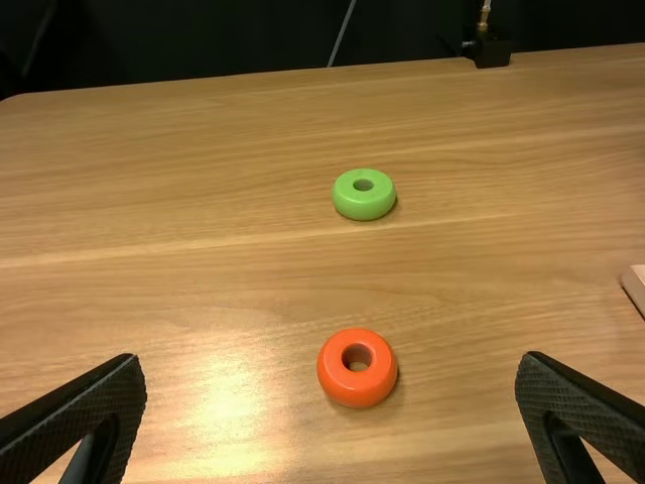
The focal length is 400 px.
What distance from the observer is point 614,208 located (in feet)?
1.04

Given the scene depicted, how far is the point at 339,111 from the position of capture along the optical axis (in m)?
0.47

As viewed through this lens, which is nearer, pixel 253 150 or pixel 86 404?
pixel 86 404

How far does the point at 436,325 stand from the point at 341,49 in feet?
1.61

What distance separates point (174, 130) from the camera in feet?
1.48

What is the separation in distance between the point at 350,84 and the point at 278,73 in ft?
0.37

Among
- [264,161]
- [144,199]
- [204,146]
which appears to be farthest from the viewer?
[204,146]

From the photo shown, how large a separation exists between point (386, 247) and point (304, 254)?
6.1 centimetres

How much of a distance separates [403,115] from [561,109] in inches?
7.09

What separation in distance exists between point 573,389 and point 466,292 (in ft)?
0.66

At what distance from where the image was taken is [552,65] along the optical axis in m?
0.54

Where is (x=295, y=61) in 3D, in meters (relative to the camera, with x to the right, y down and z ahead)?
(-0.046, -0.273, 0.600)

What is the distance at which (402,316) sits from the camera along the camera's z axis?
251 mm

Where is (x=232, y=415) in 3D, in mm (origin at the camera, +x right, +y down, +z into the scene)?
(-50, 94, 210)

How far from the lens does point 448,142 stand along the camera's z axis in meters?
0.40

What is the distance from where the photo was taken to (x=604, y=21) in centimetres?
59.6

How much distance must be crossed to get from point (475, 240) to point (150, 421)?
245mm

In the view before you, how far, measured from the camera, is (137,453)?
198mm

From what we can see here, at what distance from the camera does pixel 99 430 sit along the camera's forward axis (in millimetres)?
67

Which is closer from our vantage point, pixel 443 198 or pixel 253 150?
pixel 443 198

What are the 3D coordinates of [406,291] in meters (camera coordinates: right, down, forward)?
(0.054, 0.035, 0.265)

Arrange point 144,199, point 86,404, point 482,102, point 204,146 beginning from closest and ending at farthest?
point 86,404 → point 144,199 → point 204,146 → point 482,102

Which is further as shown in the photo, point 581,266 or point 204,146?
point 204,146
